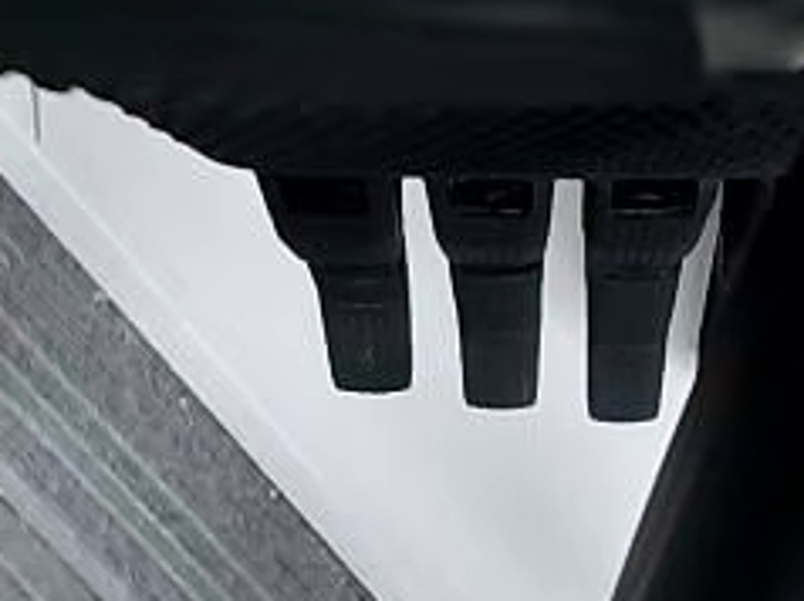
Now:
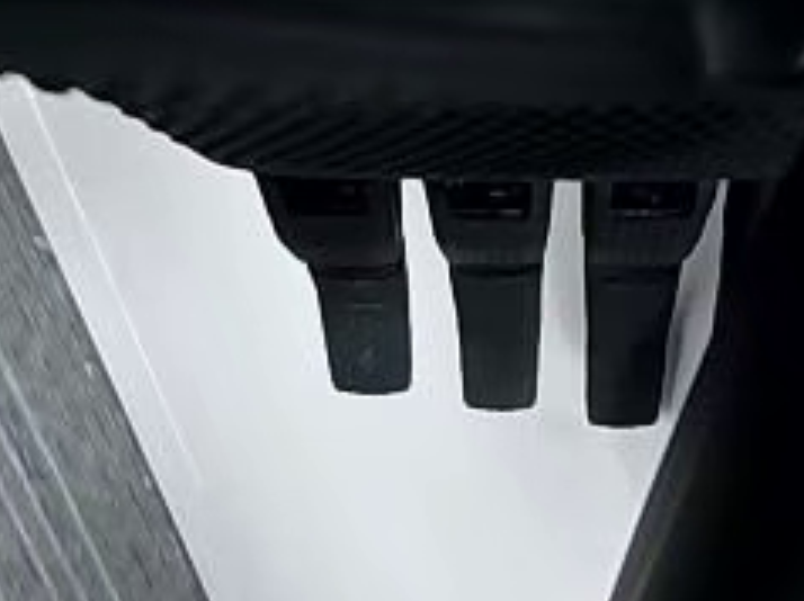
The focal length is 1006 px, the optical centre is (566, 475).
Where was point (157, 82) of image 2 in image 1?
on the gripper
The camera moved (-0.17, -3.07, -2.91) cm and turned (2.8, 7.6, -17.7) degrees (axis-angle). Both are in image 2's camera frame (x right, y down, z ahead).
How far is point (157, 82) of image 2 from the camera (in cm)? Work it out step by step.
In image 1: it moves with the camera, so can't triangulate
Estimated depth ≈ 5.7 cm
